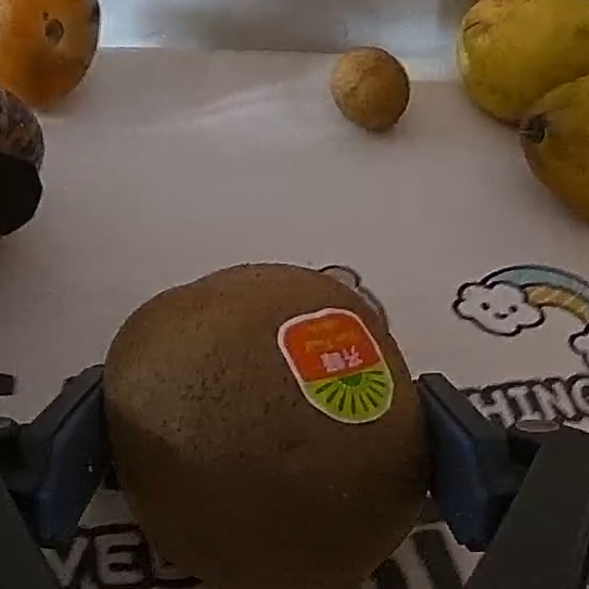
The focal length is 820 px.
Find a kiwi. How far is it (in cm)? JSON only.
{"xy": [259, 444], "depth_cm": 11.0}
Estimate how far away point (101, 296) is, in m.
0.198
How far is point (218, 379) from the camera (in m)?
0.115
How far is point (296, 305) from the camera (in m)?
0.125
